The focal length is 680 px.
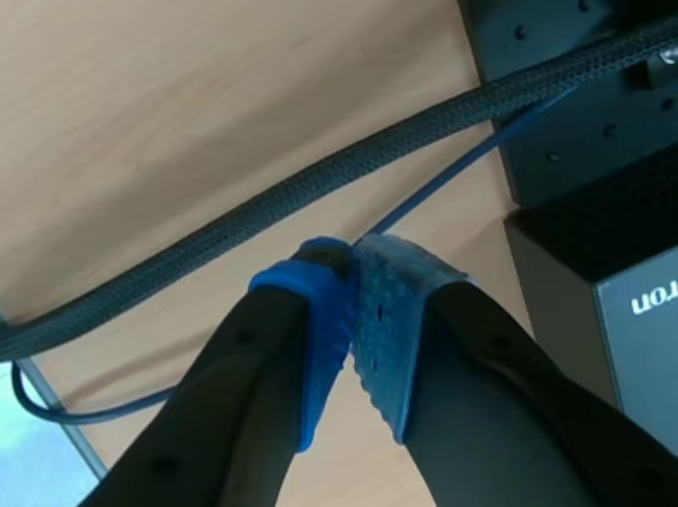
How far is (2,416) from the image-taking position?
109.8 cm

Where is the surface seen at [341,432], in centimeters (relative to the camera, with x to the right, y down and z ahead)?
(0.1, 9.6, 36.5)

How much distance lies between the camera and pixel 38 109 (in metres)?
0.27

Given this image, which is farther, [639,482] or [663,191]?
[663,191]

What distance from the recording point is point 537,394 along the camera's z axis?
0.266ft

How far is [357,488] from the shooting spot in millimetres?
383

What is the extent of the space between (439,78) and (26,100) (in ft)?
0.58

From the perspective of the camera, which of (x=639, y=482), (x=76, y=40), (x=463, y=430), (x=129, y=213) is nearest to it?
(x=639, y=482)

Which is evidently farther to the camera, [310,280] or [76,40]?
[76,40]

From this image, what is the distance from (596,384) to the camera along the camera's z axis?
12.21 inches

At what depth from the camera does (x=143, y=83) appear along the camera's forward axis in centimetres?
27.2

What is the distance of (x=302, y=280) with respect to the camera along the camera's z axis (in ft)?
0.36

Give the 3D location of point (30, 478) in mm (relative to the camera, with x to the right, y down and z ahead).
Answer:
(-544, 398, 1158)

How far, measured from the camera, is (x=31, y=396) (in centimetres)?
31.4

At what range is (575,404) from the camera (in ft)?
0.26

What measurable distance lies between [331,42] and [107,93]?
3.76 inches

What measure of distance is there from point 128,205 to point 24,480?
3.505 ft

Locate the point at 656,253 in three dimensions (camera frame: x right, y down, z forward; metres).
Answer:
(0.124, 0.000, 0.273)

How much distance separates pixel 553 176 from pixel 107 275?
0.698ft

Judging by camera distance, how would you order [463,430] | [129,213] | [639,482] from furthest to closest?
[129,213] → [463,430] → [639,482]

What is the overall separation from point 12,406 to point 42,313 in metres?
0.93

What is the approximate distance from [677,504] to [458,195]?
266mm

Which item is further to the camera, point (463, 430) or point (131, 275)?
point (131, 275)
